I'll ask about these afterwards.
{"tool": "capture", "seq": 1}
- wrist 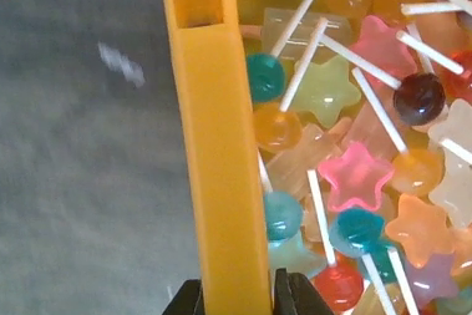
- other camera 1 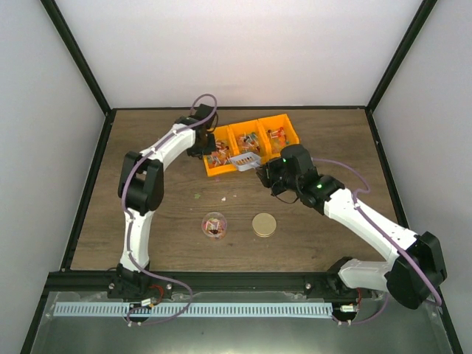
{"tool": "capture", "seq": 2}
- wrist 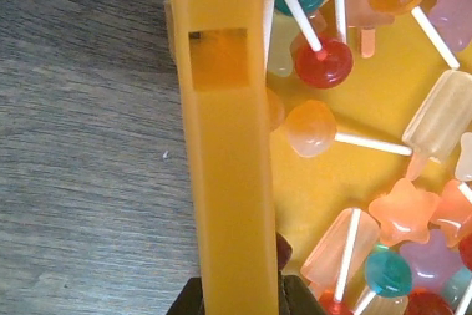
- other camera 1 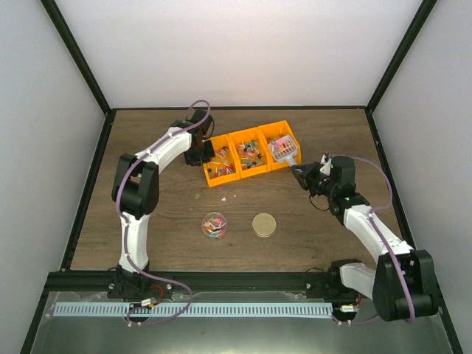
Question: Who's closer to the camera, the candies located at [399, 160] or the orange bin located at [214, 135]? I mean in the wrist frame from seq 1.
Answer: The nearer to the camera, of the candies located at [399, 160] and the orange bin located at [214, 135], is the orange bin.

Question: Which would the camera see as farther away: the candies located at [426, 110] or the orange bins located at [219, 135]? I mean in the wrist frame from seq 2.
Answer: Of the candies located at [426, 110] and the orange bins located at [219, 135], the one with the larger depth is the candies.

